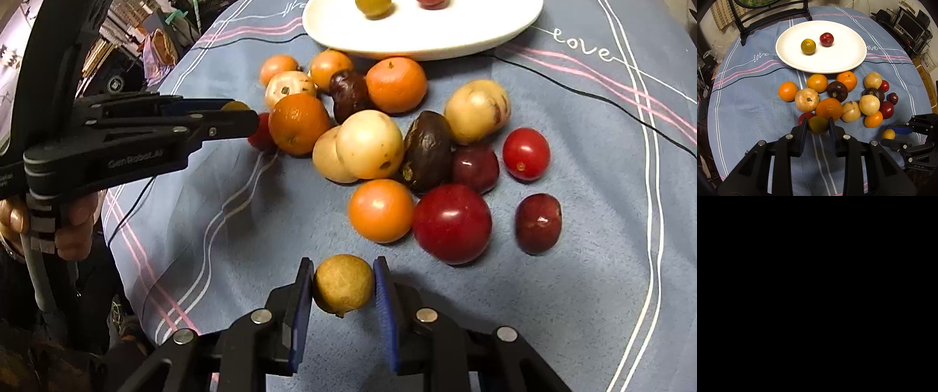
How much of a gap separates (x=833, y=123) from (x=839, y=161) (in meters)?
0.100

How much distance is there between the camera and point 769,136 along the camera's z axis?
154 mm

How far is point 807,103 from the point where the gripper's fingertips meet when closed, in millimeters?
39

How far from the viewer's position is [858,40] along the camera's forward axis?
0.229 meters

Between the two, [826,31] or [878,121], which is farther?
[826,31]

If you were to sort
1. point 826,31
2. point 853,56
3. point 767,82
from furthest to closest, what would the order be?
point 826,31, point 853,56, point 767,82

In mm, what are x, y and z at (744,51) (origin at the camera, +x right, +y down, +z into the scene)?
(-293, -176, 251)

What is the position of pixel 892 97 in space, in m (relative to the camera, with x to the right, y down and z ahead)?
(0.180, 0.005, 0.170)

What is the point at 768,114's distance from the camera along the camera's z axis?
0.559 feet

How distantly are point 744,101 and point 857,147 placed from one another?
0.247 m

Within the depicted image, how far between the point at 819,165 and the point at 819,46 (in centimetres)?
28.7

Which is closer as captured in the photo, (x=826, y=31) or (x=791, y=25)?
(x=826, y=31)

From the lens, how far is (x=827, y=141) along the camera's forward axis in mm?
154

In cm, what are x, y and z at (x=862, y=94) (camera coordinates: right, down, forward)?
(10.2, -0.4, 19.3)

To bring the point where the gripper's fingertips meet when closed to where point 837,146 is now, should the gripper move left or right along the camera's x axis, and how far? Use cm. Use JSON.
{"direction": "right", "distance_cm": 1.7}

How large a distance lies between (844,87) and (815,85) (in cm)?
5.4

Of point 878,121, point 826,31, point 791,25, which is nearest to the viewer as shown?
point 878,121

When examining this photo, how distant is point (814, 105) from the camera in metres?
0.162

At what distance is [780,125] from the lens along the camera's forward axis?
16.3cm

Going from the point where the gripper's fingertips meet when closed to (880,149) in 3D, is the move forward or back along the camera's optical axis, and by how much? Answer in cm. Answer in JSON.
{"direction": "back", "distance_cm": 7.8}

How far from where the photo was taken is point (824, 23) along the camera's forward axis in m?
0.265

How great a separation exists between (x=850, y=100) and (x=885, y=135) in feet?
0.338

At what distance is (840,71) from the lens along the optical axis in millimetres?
173

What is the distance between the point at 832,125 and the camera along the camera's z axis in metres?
0.100

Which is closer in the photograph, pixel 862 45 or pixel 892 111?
pixel 892 111

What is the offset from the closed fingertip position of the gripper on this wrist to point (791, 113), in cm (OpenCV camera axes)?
(-4.9, 0.0, 4.2)

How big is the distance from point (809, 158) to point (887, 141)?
0.141m
